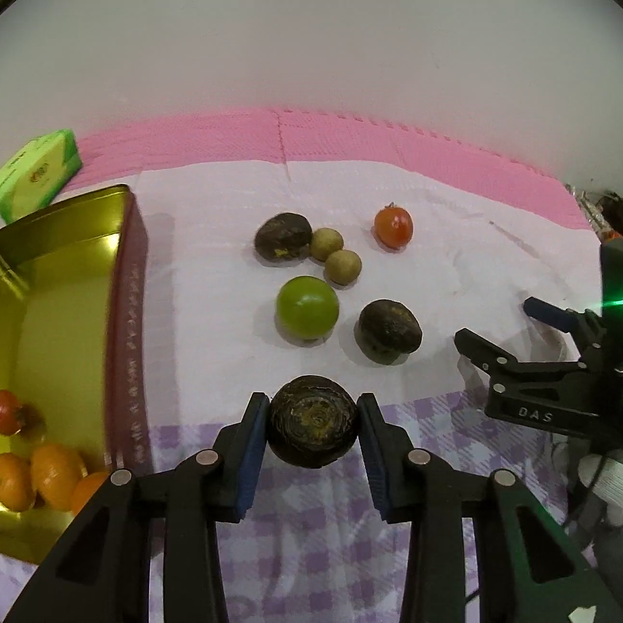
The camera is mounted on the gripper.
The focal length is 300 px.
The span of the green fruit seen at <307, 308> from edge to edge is 0.037 metres.
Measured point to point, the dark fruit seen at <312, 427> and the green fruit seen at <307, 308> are 0.072 metres apart.
